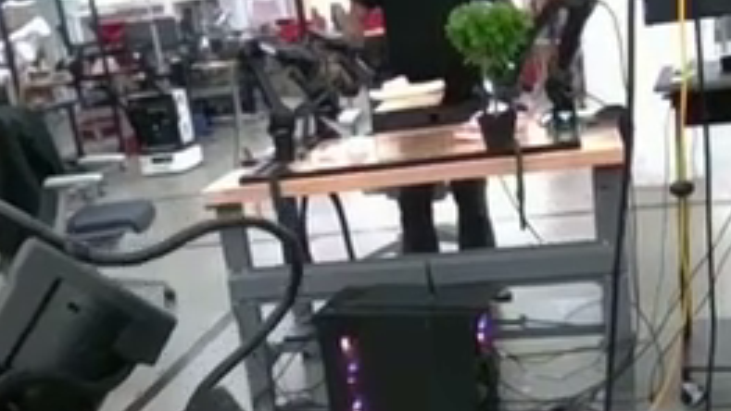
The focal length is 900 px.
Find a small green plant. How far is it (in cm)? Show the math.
Pixel: (487, 23)
Endpoints: (466, 6), (519, 59)
Apparent size = √((519 - 466)² + (59 - 6)²) = 75 px
True size ≈ 20.8 cm
Depth = focal length × true size / apparent size = 900 × 20.8 / 75 = 249.6 cm
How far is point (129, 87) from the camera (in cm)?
562.1
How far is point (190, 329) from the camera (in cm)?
392.7
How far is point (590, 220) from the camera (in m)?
2.817
